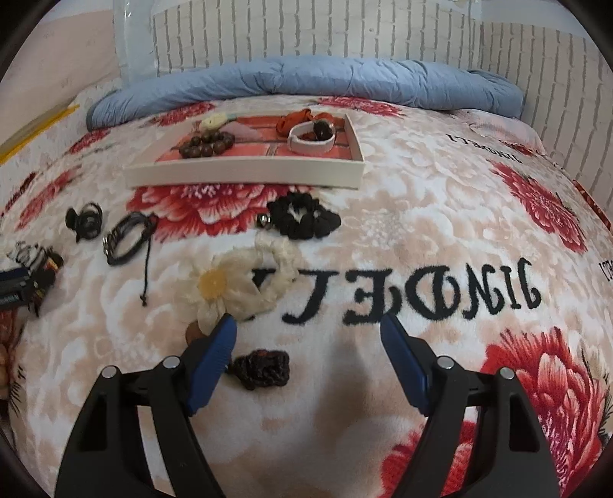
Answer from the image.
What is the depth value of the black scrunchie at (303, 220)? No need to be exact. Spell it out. one hundred ninety-four millimetres
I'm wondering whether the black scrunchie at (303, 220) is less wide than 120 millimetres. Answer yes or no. yes
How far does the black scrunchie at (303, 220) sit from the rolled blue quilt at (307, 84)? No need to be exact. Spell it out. seven hundred twelve millimetres
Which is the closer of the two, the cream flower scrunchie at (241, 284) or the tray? the cream flower scrunchie
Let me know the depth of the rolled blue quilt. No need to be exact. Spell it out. six hundred fifty-eight millimetres
